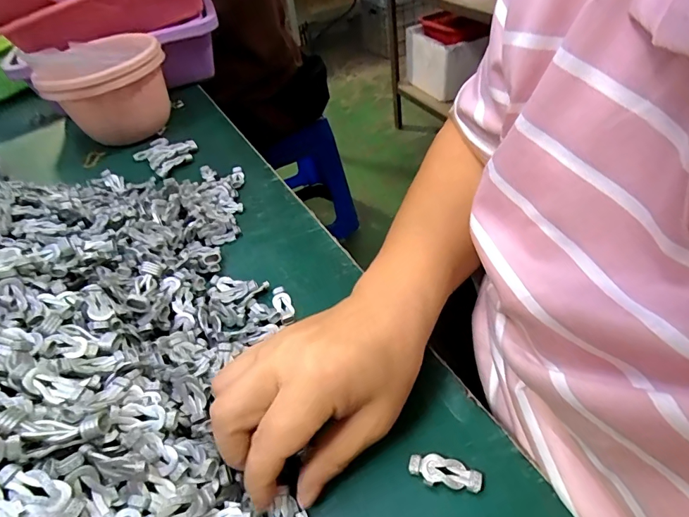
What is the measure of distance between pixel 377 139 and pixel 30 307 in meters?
1.659

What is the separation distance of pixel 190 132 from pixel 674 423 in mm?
556

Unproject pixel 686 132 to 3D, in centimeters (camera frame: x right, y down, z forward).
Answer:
(12.2, -4.5, 15.1)

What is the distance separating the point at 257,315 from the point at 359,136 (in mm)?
1629

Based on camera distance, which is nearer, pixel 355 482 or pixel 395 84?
pixel 355 482

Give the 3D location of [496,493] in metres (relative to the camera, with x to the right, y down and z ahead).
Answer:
(0.078, 0.120, 0.213)

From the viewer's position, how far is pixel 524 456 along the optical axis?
226 mm

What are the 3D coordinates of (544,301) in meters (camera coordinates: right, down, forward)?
(0.093, 0.020, 0.195)

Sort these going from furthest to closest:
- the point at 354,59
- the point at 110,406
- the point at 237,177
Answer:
the point at 354,59
the point at 237,177
the point at 110,406

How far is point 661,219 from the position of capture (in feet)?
0.526

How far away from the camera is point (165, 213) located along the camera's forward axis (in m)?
0.375

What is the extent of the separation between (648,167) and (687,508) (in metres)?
0.124

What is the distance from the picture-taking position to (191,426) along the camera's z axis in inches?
9.54

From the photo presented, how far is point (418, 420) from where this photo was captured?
0.247 metres

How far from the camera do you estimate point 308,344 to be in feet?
0.675

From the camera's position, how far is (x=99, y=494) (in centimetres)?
18.9

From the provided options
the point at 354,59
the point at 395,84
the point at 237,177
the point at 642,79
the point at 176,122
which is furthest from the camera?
the point at 354,59

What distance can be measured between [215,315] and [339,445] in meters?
0.153

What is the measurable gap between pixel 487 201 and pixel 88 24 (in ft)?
2.009

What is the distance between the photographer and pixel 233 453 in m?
0.203

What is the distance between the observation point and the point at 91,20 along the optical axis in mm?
570

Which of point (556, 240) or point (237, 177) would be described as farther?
point (237, 177)

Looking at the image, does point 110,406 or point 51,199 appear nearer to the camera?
point 110,406
